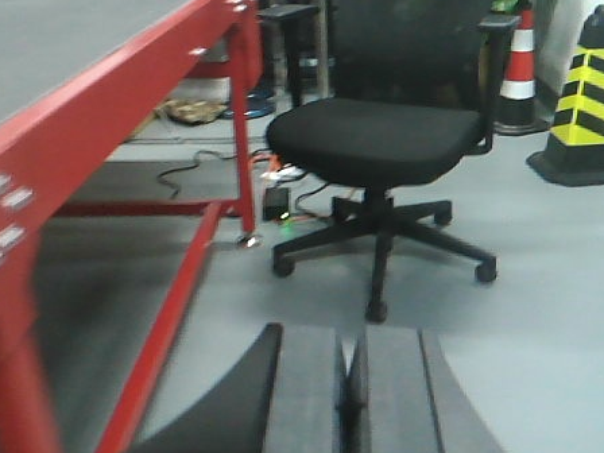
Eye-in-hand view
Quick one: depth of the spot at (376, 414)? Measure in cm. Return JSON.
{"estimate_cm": 9.4}
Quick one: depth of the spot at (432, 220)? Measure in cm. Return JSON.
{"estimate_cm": 216.6}
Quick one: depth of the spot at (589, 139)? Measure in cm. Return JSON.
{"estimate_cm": 239.6}
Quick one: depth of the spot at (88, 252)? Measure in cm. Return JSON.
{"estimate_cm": 205.8}
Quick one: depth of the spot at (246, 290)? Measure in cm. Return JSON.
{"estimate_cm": 183.2}
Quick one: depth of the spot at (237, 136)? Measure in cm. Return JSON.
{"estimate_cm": 195.3}
